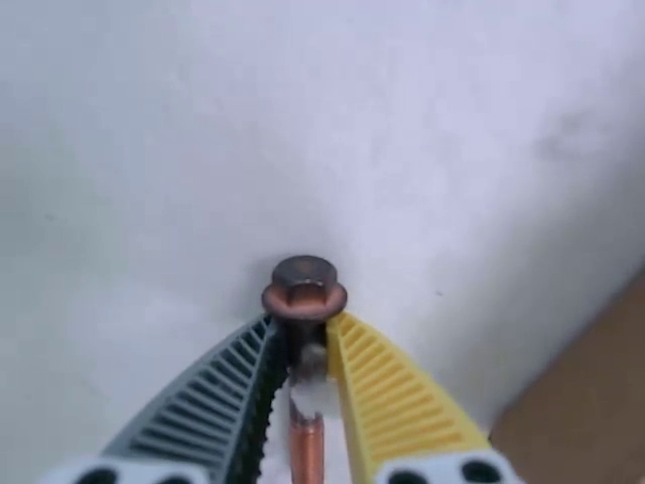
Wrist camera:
<question>Along the viewing direction, how far away is the bolt near 303,294?
a. 2.8 inches
b. 4.3 inches
c. 6.5 inches</question>
<answer>b</answer>
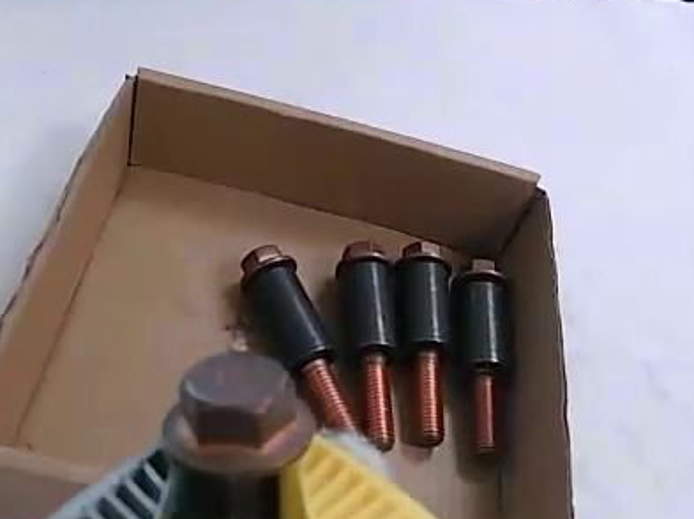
<question>Along the viewing direction, how far away is the cardboard box near 304,147?
a. 5.5 inches
b. 2.6 inches
c. 11.3 inches</question>
<answer>c</answer>
